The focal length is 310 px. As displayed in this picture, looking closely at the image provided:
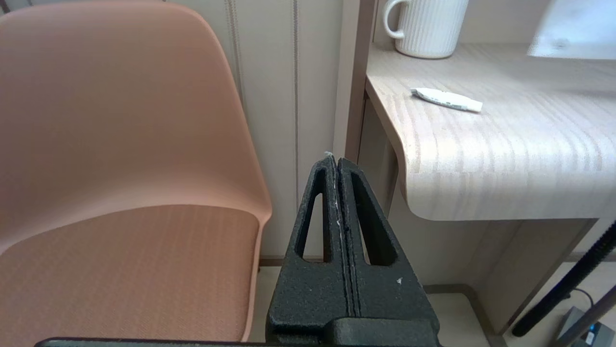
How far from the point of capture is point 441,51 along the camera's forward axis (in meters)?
0.452

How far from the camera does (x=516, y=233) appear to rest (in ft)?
2.300

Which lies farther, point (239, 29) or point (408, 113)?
point (239, 29)

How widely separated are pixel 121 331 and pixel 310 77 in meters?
0.531

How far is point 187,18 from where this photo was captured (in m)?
0.528

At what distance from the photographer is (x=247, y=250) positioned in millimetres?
536

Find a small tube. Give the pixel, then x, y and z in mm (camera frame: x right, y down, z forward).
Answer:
[447,100], at (149, -81, 330)

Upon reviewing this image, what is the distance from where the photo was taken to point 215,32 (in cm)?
57.9

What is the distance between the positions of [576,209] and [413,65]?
250 mm

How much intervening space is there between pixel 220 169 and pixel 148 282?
24.0 centimetres

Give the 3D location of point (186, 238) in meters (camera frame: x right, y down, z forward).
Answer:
(-0.211, 0.110, 0.547)

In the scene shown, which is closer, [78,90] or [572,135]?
[572,135]

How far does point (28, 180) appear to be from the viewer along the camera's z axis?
593 mm

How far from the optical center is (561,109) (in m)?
0.326

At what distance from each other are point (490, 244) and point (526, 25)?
19.34 inches

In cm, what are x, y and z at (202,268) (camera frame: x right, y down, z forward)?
(-16.8, 14.7, 49.9)

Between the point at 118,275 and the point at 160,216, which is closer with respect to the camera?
the point at 118,275

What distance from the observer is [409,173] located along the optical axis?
0.890 ft
